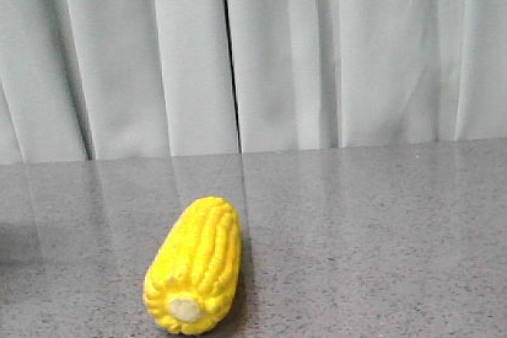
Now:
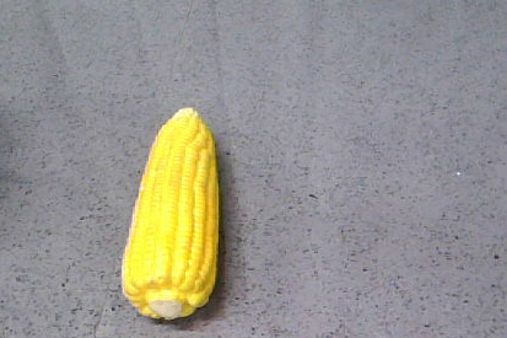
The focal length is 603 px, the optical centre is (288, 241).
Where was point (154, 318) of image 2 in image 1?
[172, 335]
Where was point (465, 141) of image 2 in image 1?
[475, 222]
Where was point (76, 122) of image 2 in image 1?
[115, 229]
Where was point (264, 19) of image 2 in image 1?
[286, 169]
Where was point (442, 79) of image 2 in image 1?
[448, 190]
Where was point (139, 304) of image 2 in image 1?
[158, 311]
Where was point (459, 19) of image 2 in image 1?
[459, 160]
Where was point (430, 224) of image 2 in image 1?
[447, 270]
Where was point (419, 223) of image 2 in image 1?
[436, 270]
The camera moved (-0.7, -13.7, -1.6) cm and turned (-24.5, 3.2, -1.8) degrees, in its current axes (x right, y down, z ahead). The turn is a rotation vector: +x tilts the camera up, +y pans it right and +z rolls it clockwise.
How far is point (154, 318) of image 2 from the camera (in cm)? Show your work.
Same point in image 1: (172, 335)
Lens distortion: small
With the camera's turn undone = (172, 335) rotated by (24.5, -3.2, 1.8) degrees = (134, 67)
Parallax in y = 67 - 318 = -251 px
Pixels from centre = 67 - 241 = -174 px
Depth = (focal length * move down - pixels from centre * move ahead) / parallax = (603 * (-13.7) - (-174) * (-1.6)) / (-251) = (-8261.1 - 278.4) / (-251) = -8539.5 / (-251) = 34.0 cm
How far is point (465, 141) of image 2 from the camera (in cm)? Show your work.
Same point in image 1: (475, 222)
Lens distortion: small
With the camera's turn undone = (475, 222) rotated by (24.5, -3.2, 1.8) degrees = (462, -48)
Parallax in y = -48 - 141 = -189 px
Pixels from centre = -48 - 241 = -289 px
Depth = (focal length * move down - pixels from centre * move ahead) / parallax = (603 * (-13.7) - (-289) * (-1.6)) / (-189) = (-8261.1 - 462.4) / (-189) = -8723.5 / (-189) = 46.2 cm
